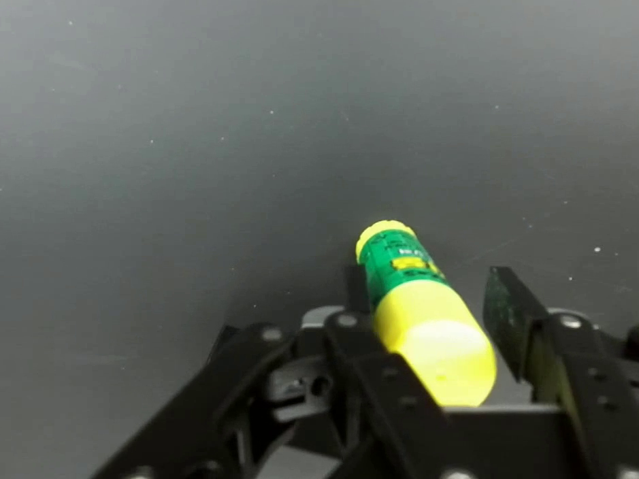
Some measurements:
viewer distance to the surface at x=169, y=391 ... 261 mm
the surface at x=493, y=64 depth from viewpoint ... 217 mm
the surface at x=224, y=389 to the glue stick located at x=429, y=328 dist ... 54 mm
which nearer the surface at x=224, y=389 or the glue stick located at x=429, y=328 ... the surface at x=224, y=389
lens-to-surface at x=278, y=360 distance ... 111 mm
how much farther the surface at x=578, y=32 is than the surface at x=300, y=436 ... 28 mm
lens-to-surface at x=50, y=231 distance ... 239 mm
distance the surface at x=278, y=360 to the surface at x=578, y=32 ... 197 mm
